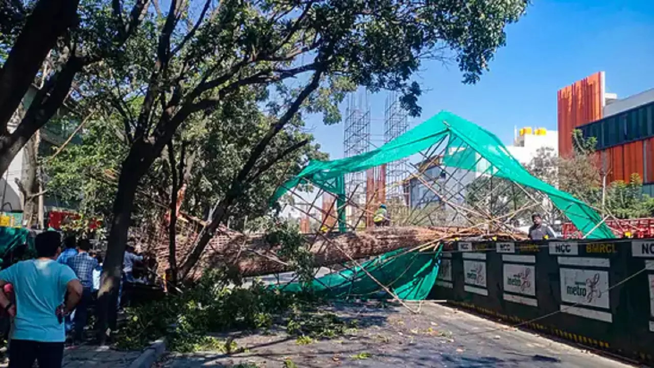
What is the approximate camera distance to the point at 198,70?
13.0 metres

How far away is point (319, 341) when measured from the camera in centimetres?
1041

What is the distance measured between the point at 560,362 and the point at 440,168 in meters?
11.0

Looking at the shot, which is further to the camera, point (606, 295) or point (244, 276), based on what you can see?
point (244, 276)

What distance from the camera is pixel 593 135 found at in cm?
4584

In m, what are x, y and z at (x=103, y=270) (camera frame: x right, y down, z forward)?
(-3.75, 1.45, 9.94)

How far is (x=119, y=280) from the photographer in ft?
33.3

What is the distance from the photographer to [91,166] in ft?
56.2

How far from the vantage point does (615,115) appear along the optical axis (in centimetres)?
4322

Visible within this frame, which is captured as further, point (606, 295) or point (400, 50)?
point (400, 50)

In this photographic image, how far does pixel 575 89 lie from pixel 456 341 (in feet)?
149

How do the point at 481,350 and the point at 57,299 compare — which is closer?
the point at 57,299

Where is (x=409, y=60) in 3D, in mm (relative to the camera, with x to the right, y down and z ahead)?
(1506, -2266, 10852)

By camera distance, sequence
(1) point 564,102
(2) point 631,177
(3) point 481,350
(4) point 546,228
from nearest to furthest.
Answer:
(3) point 481,350 < (4) point 546,228 < (2) point 631,177 < (1) point 564,102

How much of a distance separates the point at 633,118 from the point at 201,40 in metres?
38.7

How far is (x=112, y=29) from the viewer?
942 centimetres

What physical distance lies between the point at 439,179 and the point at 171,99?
13.3 metres

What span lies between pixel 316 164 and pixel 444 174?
447cm

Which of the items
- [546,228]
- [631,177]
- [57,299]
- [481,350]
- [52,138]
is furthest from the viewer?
[631,177]

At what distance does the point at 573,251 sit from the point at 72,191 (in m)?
17.8

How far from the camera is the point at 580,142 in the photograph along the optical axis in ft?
134

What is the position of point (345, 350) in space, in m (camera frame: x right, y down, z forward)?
(0.29, 2.71, 9.60)

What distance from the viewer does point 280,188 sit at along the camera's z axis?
16.5 m
